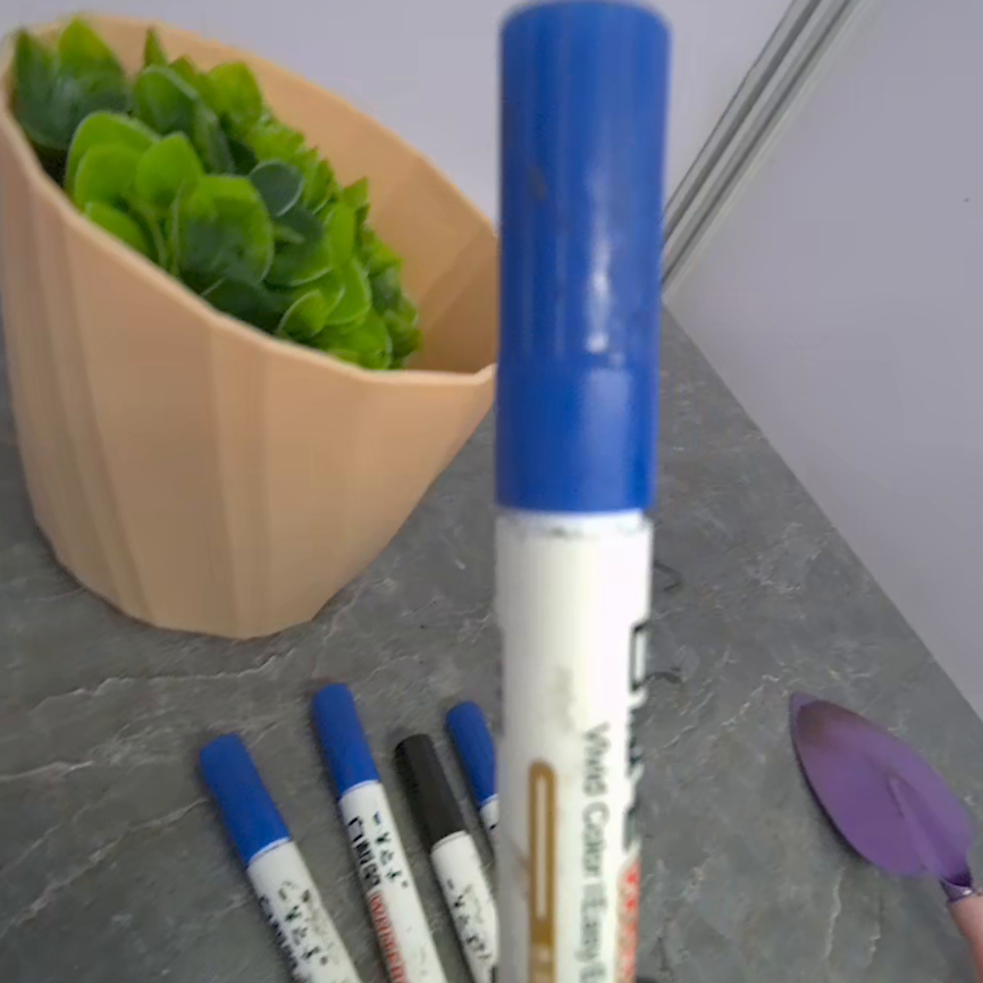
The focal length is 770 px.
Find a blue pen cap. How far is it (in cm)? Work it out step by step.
Location: (584, 74)
Edge pixels: (500, 251), (660, 256)
Size in the image = √((660 - 500)² + (256 - 251)²) = 160 px
Physical size ≈ 1.2 cm
Distance = focal length × physical size / size in the image = 770 × 1.2 / 160 = 5.8 cm
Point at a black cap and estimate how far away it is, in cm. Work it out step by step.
Location: (426, 783)
Edge pixels: (406, 738), (446, 837)
Size in the image = √((446 - 406)² + (837 - 738)²) = 107 px
Physical size ≈ 3.3 cm
Distance = focal length × physical size / size in the image = 770 × 3.3 / 107 = 23.7 cm
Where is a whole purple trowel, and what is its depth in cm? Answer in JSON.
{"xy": [895, 812], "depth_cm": 35.4}
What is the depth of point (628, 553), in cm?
6.3
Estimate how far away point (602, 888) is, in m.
0.069
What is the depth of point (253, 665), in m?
0.253
